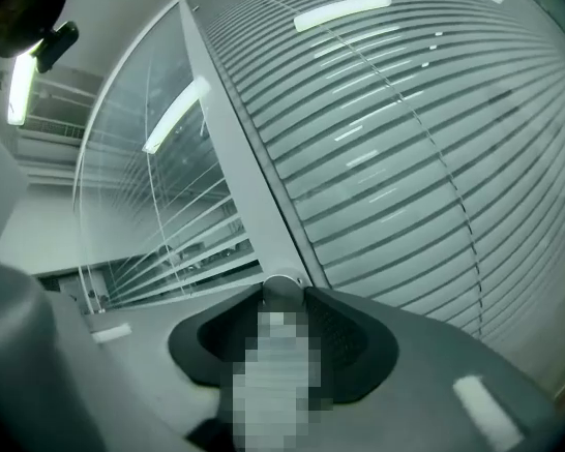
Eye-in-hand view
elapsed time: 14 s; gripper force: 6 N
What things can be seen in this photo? Window blinds, glass panels, a frame post, bright lights and parts of a grey and black device are in view.
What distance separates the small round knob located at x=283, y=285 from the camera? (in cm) Approximately 10.8 cm.
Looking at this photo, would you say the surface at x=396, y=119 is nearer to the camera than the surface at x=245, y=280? Yes
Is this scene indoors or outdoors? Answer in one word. Indoors
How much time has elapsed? 14 s
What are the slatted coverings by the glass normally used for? They are used to block or let in light and to give privacy.
